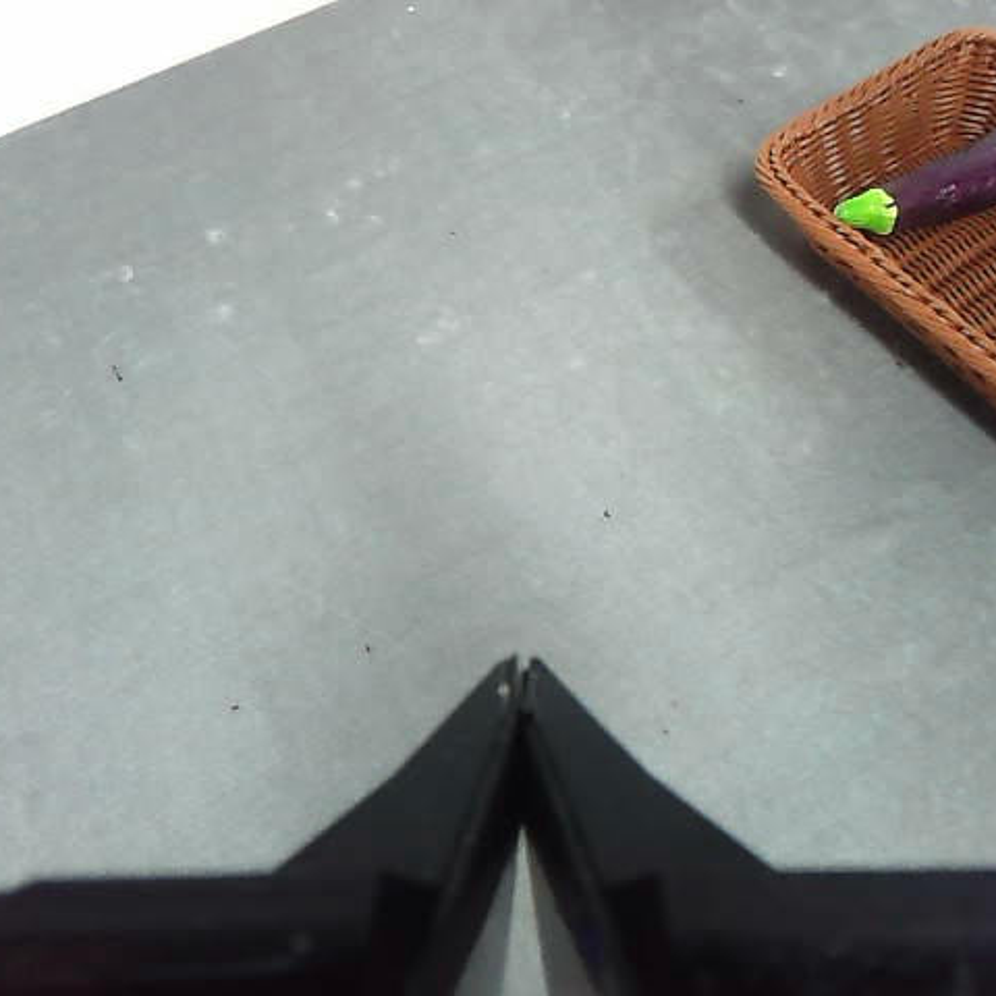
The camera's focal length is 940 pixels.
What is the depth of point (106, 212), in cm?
67.5
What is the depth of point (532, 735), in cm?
10.6
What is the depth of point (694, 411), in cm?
53.8
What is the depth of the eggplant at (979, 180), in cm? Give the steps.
True span ≈ 3.4 cm
Edge pixels: (964, 149), (990, 203)
Span in the image = sqrt((990 - 964)^2 + (203 - 149)^2) = 60 px
Depth = focal length * true span / span in the image = 940 * 3.4 / 60 = 53.3 cm
